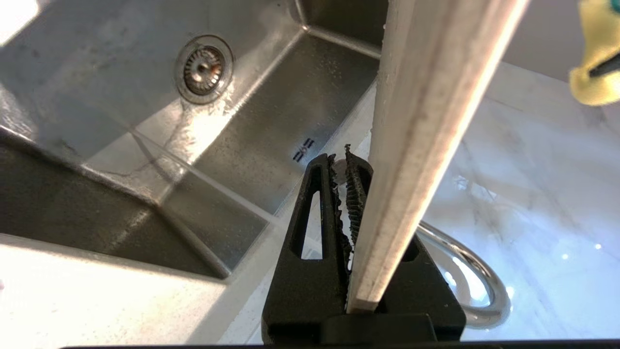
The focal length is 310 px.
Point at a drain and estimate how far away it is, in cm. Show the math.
Location: (203, 71)
Opposite edges: (201, 104), (205, 35)
Apparent size = √((205 - 201)² + (104 - 35)²) = 69 px
Actual size ≈ 11.3 cm
Distance from the camera = focal length × actual size / apparent size = 310 × 11.3 / 69 = 50.8 cm
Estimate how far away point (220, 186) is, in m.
0.567
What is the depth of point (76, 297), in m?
0.266
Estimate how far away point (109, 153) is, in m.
0.459
